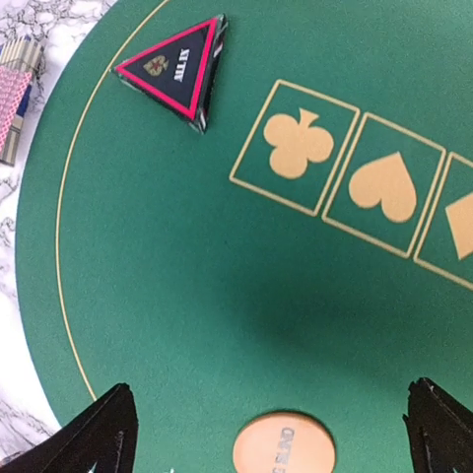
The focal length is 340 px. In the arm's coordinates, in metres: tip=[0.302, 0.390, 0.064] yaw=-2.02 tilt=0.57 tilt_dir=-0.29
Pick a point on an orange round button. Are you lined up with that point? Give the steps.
Orange round button: pixel (283, 442)
Where the gripper would land: (284, 362)
Error right in the image ≈ -0.001 m
Error up in the image ≈ -0.040 m
Image right, in the arm's axes = (cos(yaw), sin(yaw)) = (cos(-2.02), sin(-2.02)) = (-0.434, -0.901)
Image up, in the arm's axes = (-sin(yaw), cos(yaw)) = (0.901, -0.434)
Move = error right × image right + error up × image up = -0.001 × (-0.434, -0.901) + (-0.040) × (0.901, -0.434) = (-0.036, 0.018) m
Target = tip + move = (0.302, 0.390) + (-0.036, 0.018) = (0.266, 0.408) m
Distance to move = √((-0.036)² + 0.018²) = 0.040 m
Lined up (within 0.02 m)? 0.040 ≥ 0.02, so no
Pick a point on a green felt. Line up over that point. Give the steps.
Green felt: pixel (215, 298)
Where the gripper would land: (284, 362)
Error right in the image ≈ -0.030 m
Error up in the image ≈ 0.029 m
Image right, in the arm's axes = (cos(yaw), sin(yaw)) = (cos(-2.02), sin(-2.02)) = (-0.434, -0.901)
Image up, in the arm's axes = (-sin(yaw), cos(yaw)) = (0.901, -0.434)
Move = error right × image right + error up × image up = -0.030 × (-0.434, -0.901) + 0.029 × (0.901, -0.434) = (0.039, 0.014) m
Target = tip + move = (0.302, 0.390) + (0.039, 0.014) = (0.341, 0.404) m
Distance to move = √(0.039² + 0.014²) = 0.041 m
Lined up already (within 0.02 m)? 0.041 ≥ 0.02, so no
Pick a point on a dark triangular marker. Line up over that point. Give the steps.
Dark triangular marker: pixel (175, 71)
Where the gripper would land: (284, 362)
Error right in the image ≈ -0.049 m
Error up in the image ≈ 0.137 m
Image right, in the arm's axes = (cos(yaw), sin(yaw)) = (cos(-2.02), sin(-2.02)) = (-0.434, -0.901)
Image up, in the arm's axes = (-sin(yaw), cos(yaw)) = (0.901, -0.434)
Move = error right × image right + error up × image up = -0.049 × (-0.434, -0.901) + 0.137 × (0.901, -0.434) = (0.145, -0.015) m
Target = tip + move = (0.302, 0.390) + (0.145, -0.015) = (0.447, 0.375) m
Distance to move = √(0.145² + (-0.015)²) = 0.146 m
Lined up already (within 0.02 m)? 0.146 ≥ 0.02, so no
